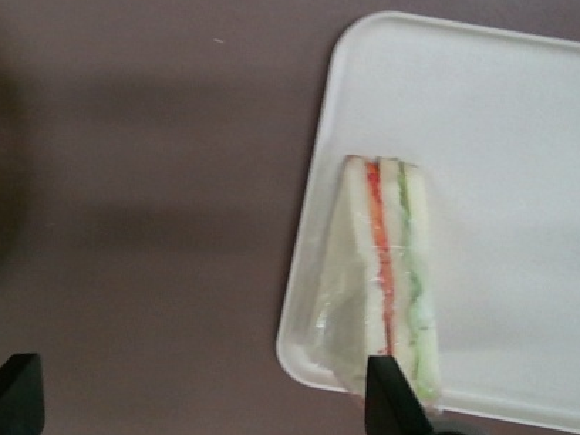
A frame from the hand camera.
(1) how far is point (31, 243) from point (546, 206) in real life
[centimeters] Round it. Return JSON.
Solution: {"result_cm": 36}
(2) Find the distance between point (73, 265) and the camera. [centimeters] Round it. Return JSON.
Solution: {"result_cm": 39}
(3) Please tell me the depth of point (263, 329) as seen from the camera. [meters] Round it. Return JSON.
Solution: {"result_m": 0.41}
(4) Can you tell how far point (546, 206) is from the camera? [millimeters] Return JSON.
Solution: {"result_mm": 375}
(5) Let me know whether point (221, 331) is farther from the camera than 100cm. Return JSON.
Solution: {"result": false}
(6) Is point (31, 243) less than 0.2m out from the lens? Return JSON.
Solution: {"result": false}
